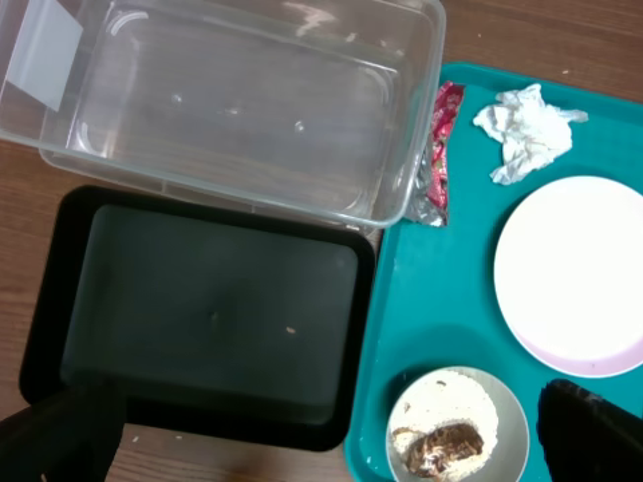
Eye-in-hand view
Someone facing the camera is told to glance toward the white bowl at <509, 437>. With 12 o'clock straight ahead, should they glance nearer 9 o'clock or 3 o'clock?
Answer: 9 o'clock
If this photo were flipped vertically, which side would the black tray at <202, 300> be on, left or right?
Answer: left
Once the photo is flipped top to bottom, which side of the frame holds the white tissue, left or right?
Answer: right
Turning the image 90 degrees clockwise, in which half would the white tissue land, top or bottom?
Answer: bottom
